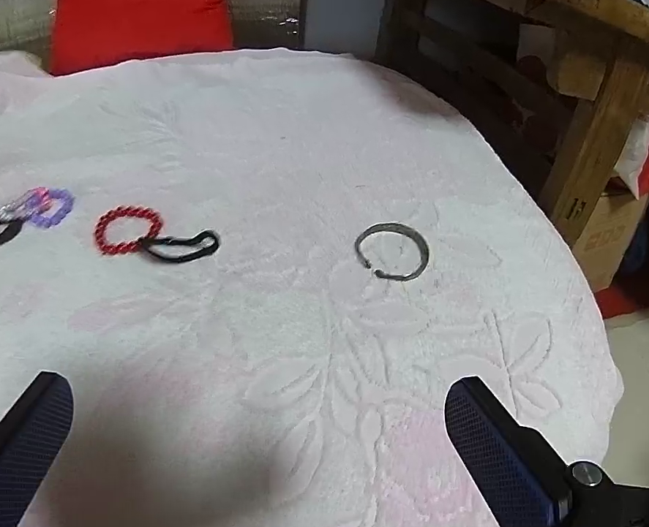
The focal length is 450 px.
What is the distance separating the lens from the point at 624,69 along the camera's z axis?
0.451 metres

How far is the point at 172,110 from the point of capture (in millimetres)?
546

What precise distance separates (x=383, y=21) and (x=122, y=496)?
1205 mm

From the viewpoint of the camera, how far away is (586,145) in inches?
20.78

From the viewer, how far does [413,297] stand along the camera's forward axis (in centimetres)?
34.9

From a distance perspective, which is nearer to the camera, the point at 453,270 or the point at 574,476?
the point at 574,476

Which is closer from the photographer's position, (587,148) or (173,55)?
(587,148)

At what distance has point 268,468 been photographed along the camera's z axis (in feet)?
0.819

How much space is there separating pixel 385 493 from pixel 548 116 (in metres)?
0.633

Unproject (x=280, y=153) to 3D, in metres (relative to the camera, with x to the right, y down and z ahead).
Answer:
(-0.046, -0.120, 0.480)

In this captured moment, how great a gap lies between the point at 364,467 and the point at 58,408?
0.210m

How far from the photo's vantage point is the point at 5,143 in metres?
0.478

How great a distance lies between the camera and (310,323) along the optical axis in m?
0.320

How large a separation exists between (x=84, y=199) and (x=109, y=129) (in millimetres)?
158

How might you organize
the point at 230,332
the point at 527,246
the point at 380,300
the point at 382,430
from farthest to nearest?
1. the point at 527,246
2. the point at 380,300
3. the point at 230,332
4. the point at 382,430

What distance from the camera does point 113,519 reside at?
8.25 inches

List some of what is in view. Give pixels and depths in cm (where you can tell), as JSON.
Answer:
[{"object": "thin grey metal open bangle", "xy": [393, 250]}, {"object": "red beaded bracelet", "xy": [126, 228]}, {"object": "pale pink embossed blanket", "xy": [219, 316], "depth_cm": 31.4}]

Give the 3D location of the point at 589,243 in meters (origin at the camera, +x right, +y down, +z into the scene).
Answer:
(0.529, -0.033, 0.783)
